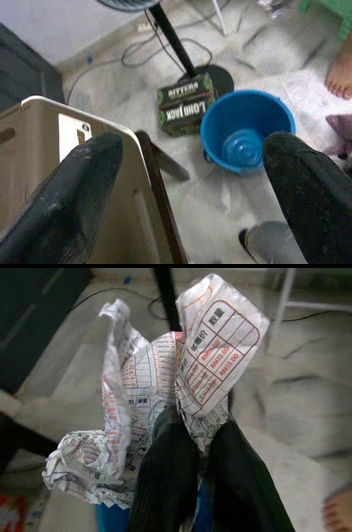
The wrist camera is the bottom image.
Q1. delta depth the spot at pixel x=67, y=322 vs the spot at pixel x=336, y=384?
A1. 10.3 inches

Q2. Compare the depth of the spot at pixel x=338, y=504 and the crumpled printed white paper near x=166, y=378. Which is farther?
A2. the spot at pixel x=338, y=504

Q3. Which is closest to the camera between the spot at pixel x=203, y=441 and the spot at pixel x=335, y=405?
A3. the spot at pixel x=203, y=441

Q4. How far are the spot at pixel x=336, y=384 and the crumpled printed white paper near x=166, y=378 from each other?
A4. 35.0 inches

Q5. How far from the camera would you say the spot at pixel x=288, y=481 is?
A5. 24.5 inches

Q6. What's the depth of the spot at pixel x=215, y=421 in this frame?
A6. 2.5 inches

